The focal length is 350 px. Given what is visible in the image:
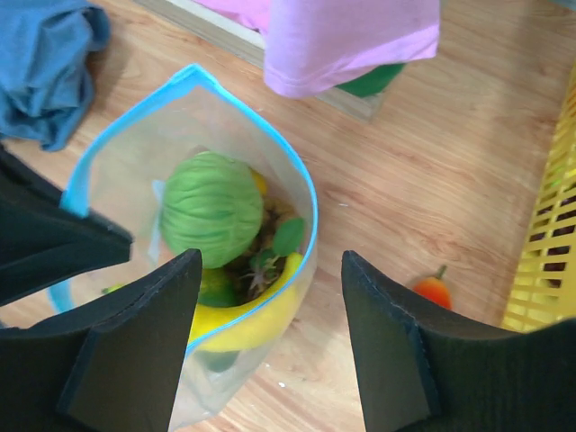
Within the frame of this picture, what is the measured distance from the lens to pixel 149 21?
502 millimetres

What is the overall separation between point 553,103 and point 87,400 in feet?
1.72

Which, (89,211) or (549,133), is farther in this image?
(549,133)

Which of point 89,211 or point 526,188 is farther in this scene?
point 526,188

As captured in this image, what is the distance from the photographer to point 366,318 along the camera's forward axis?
107 millimetres

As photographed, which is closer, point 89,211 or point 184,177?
point 89,211

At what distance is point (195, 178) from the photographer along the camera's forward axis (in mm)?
256

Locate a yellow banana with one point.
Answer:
(256,322)

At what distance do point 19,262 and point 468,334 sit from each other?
0.20m

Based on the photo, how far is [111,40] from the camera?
50.5cm

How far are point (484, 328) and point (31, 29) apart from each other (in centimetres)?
53.4

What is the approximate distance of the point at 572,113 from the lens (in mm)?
365

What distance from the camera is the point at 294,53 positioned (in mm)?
219

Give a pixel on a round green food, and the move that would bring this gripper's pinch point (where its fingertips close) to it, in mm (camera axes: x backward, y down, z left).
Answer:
(213, 207), offset (-108, -24, 46)

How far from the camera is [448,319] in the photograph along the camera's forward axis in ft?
0.26

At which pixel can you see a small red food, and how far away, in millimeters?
(434, 290), 364 millimeters

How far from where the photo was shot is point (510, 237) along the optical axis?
1.284ft

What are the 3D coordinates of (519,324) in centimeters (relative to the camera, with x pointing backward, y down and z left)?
(-32.7, 10.5, -22.1)

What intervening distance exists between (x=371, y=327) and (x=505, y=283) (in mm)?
361

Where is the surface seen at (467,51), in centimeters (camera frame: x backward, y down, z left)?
(-43.6, -20.3, -22.9)
